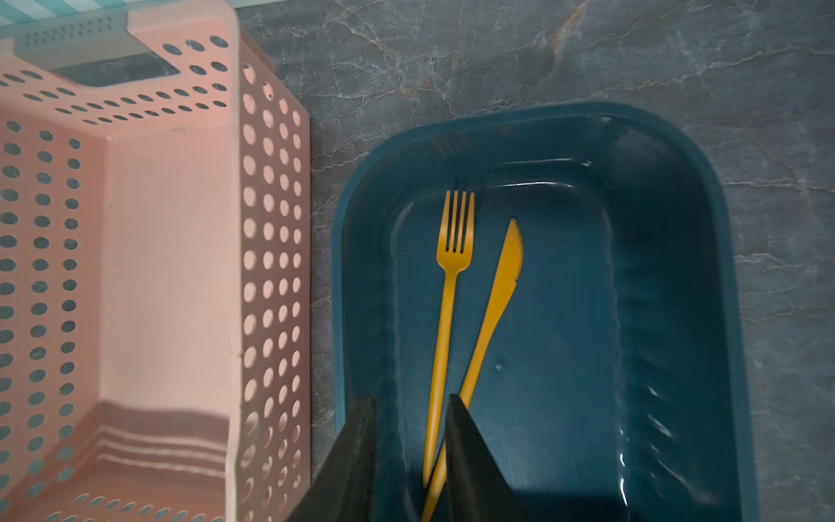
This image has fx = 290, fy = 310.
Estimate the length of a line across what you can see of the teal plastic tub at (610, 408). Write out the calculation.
Real span ≈ 16.4 cm
Opposite edges: (333, 323), (738, 310)
Apparent span = sqrt((738 - 333)^2 + (323 - 310)^2) = 405 px
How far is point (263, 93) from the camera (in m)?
0.157
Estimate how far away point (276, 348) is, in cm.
16.4
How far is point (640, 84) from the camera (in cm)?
18.0
